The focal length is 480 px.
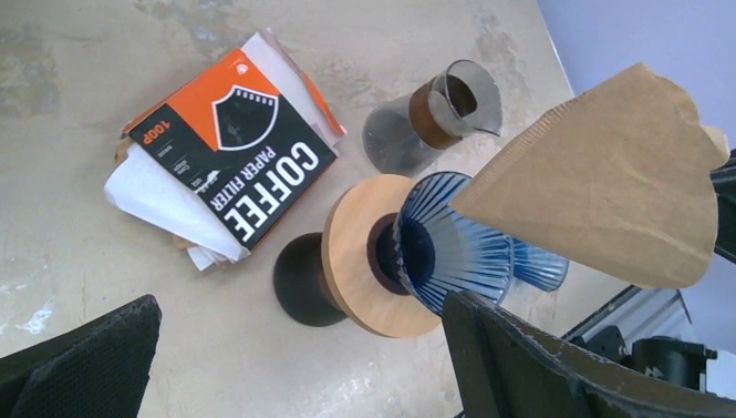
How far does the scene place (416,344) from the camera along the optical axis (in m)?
0.511

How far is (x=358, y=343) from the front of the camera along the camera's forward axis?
1.550 feet

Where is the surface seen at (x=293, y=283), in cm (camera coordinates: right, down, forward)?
(-6.7, 6.7, 42.3)

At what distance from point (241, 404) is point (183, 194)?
7.32 inches

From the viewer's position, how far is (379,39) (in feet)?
1.922

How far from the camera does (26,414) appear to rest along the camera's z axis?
0.243 ft

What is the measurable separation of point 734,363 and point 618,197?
0.440m

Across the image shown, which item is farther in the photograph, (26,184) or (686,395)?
(26,184)

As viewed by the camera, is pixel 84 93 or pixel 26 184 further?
pixel 84 93

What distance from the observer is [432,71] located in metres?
0.623

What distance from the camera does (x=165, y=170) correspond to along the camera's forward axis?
0.355m

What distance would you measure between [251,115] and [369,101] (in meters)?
0.183

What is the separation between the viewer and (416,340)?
51.2 cm

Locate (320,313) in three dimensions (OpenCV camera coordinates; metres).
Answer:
(-0.044, 0.094, 0.425)

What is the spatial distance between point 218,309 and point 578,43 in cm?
72.7

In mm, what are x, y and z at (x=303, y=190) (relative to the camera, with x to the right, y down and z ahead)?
(-58, -17, 421)

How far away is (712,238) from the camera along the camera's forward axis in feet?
0.597

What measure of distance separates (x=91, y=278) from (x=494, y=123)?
1.253ft

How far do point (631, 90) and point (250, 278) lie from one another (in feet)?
1.120

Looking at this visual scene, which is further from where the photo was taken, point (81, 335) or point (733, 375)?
point (733, 375)

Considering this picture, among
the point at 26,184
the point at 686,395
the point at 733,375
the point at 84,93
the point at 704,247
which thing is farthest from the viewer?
the point at 733,375

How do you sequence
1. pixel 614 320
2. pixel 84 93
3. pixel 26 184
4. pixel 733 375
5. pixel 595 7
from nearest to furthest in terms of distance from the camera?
pixel 26 184
pixel 84 93
pixel 733 375
pixel 614 320
pixel 595 7

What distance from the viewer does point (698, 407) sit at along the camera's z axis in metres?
0.063
